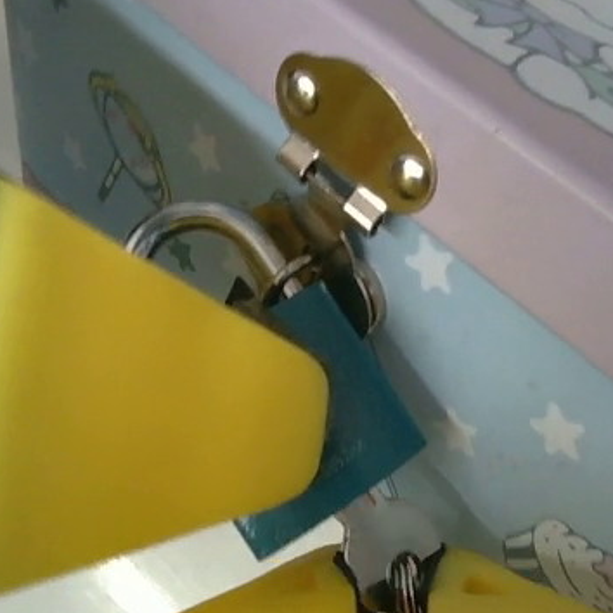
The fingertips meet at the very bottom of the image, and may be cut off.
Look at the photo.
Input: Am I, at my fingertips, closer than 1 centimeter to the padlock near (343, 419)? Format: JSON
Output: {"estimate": false}
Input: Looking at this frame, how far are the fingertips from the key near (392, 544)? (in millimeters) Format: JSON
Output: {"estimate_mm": 9}
